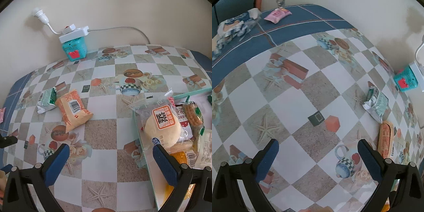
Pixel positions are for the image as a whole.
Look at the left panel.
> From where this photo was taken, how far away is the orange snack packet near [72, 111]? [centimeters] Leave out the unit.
19.3
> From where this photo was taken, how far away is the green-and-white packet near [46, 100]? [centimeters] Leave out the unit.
23.7
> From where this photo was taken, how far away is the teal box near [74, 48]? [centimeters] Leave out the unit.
31.7
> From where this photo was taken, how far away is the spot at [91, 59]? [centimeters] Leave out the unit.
34.5
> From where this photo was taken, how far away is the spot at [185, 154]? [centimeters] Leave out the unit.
9.8
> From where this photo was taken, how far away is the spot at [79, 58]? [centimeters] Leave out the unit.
36.7
